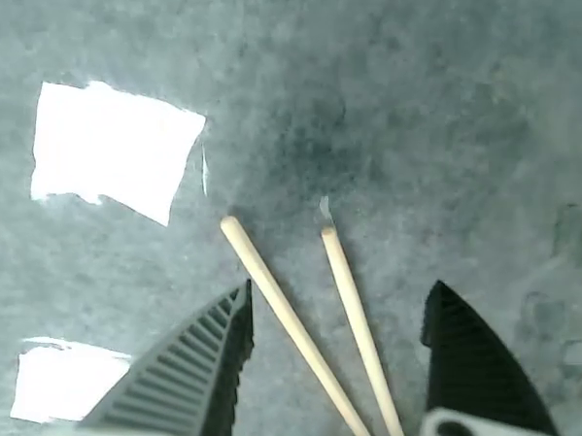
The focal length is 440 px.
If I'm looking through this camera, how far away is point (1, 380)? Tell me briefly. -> The distance between the lens and point (1, 380) is 185 mm.
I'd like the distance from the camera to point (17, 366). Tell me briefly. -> Relative to the camera, point (17, 366) sits at a depth of 179 mm.
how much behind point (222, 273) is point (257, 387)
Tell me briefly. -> Subtracting the depth of point (222, 273) from that of point (257, 387) gives 45 mm.
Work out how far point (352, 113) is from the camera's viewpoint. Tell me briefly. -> Along the camera's viewing axis, point (352, 113) is 117 mm out.
